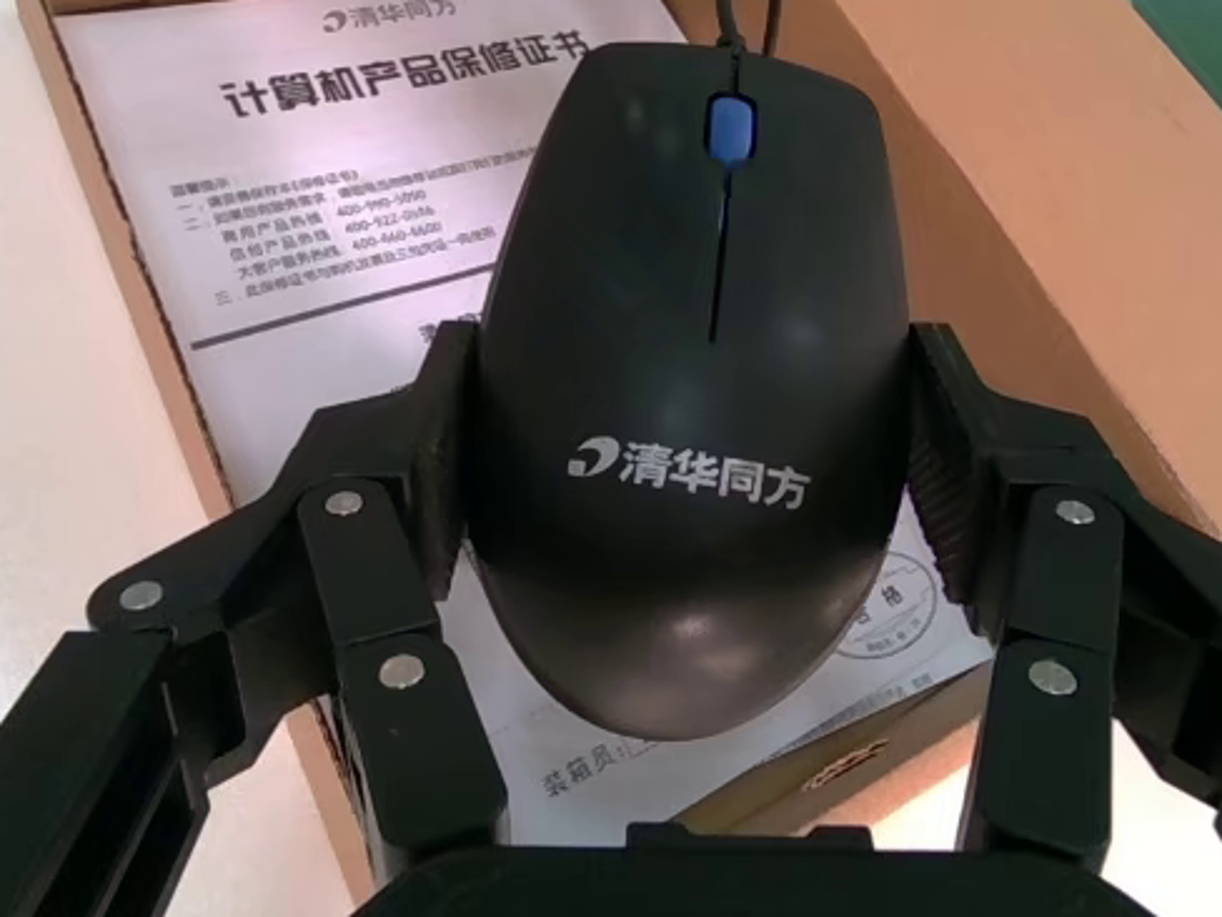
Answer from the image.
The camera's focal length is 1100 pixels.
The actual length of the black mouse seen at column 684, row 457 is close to 8.9 centimeters.
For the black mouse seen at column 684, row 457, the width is 5.7 centimeters.
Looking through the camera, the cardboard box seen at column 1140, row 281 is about 27.4 centimeters away.
